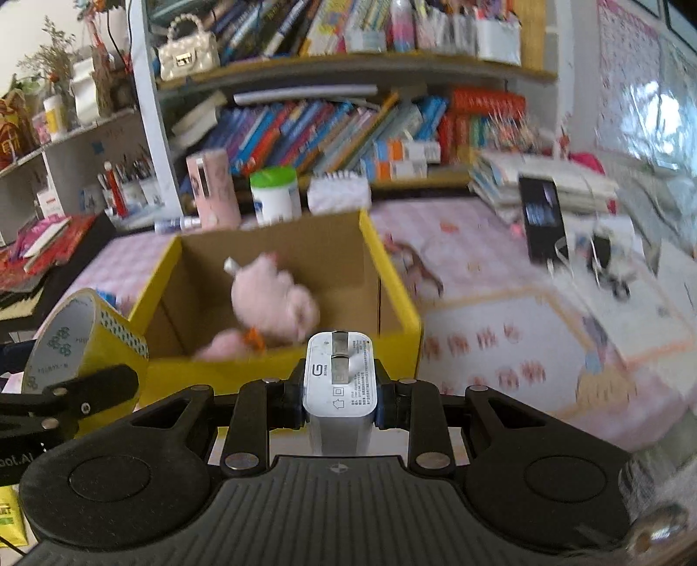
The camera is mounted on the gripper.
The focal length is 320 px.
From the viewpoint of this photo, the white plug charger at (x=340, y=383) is 104 mm away.
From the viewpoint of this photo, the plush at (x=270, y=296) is 358 mm away.
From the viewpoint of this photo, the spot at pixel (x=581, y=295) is 390 mm away.
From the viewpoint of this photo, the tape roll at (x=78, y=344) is 169 mm away.
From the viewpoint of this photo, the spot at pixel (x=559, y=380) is 295 mm away.
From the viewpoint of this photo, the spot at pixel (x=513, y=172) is 508 mm away.
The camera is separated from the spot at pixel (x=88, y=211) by 767 mm.
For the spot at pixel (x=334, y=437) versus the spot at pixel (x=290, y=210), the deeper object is the spot at pixel (x=290, y=210).
